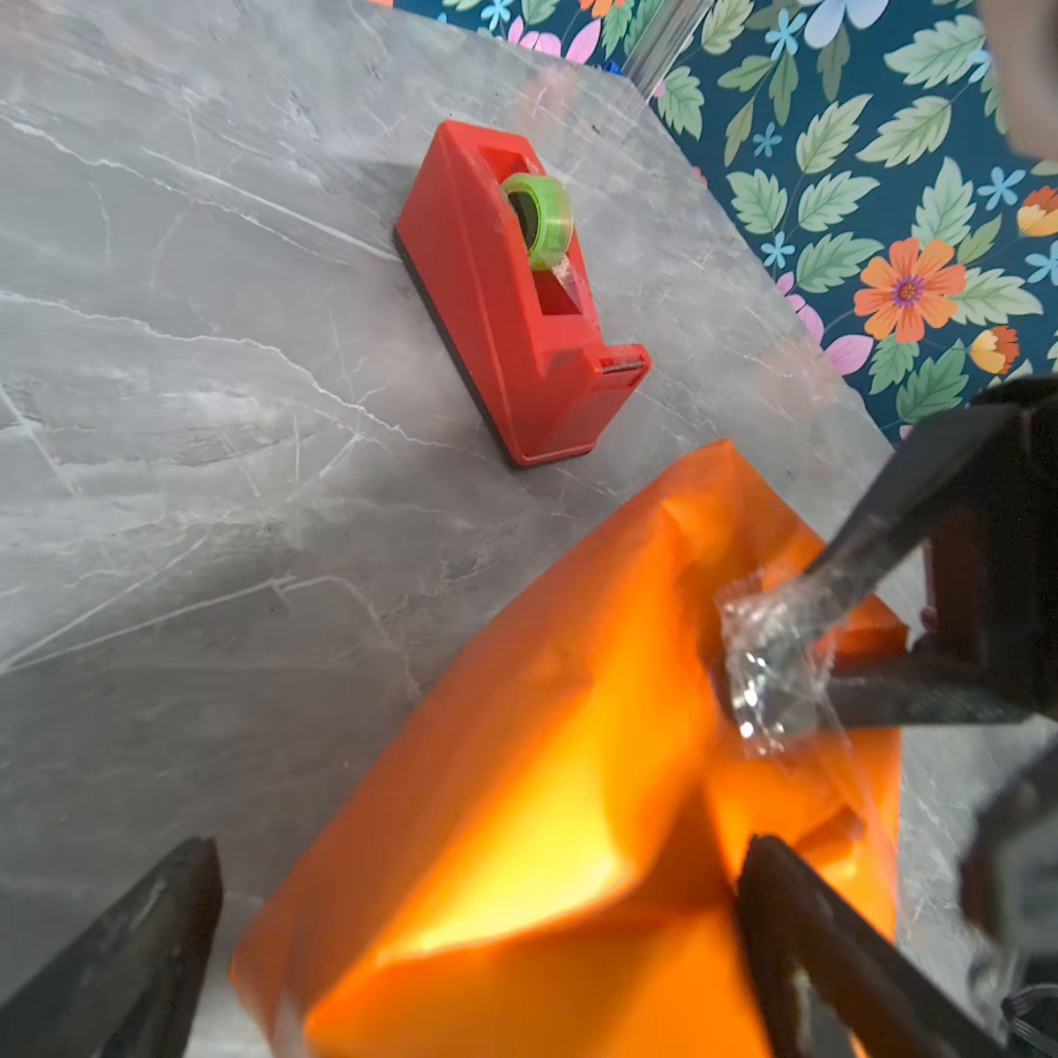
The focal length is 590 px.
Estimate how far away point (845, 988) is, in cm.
6.8
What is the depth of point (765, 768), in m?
0.11
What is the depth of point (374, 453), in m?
0.26
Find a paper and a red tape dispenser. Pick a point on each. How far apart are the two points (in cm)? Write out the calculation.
Paper: at (540, 780), depth ≈ 8.7 cm
Red tape dispenser: at (523, 295), depth ≈ 27.4 cm
Offset across the image ≈ 13.6 cm
Depth offset = 27.4 − 8.7 = 18.7 cm
Distance = √(offset across the image² + depth offset²) = √(13.6² + 18.7²) = 23.1 cm
